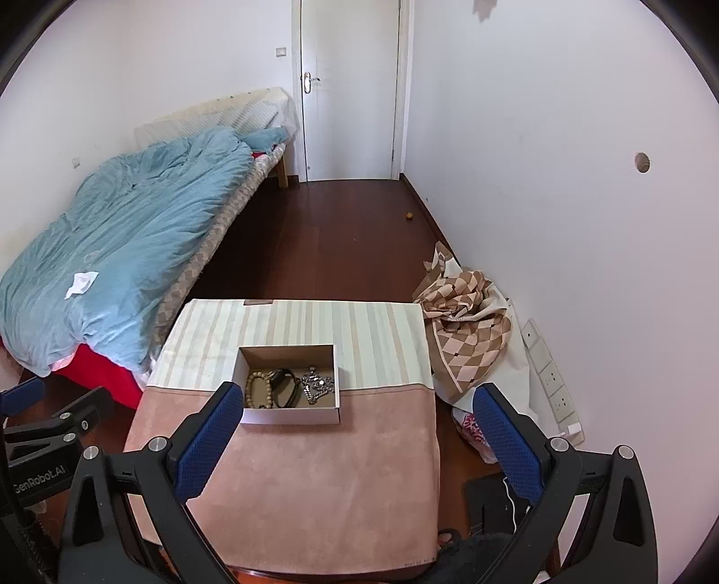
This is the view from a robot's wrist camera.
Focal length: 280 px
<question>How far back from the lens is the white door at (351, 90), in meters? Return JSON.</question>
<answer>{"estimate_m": 1.761}</answer>
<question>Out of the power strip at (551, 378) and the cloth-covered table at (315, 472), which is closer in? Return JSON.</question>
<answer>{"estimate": "cloth-covered table"}</answer>
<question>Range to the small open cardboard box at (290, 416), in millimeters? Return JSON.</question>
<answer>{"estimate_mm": 395}</answer>
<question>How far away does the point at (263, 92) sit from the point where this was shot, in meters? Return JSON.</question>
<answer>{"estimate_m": 1.621}</answer>
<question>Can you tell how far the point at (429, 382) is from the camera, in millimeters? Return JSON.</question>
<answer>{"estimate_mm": 515}</answer>
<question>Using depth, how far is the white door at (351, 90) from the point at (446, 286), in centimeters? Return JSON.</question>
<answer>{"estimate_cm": 192.8}</answer>
